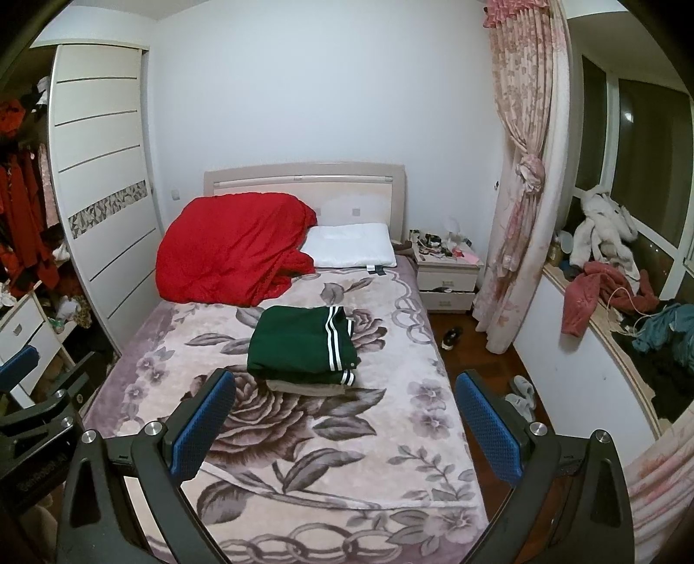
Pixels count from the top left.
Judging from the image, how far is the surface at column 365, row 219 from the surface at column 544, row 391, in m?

Somewhere around 1.733 m.

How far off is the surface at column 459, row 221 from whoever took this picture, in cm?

I'd say 204.8 cm.

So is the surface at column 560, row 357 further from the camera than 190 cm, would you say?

no

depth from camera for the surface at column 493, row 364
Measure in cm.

It's 163.9 cm away.

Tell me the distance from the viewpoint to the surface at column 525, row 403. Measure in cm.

124.9 cm, roughly.

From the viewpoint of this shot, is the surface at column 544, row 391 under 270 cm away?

yes

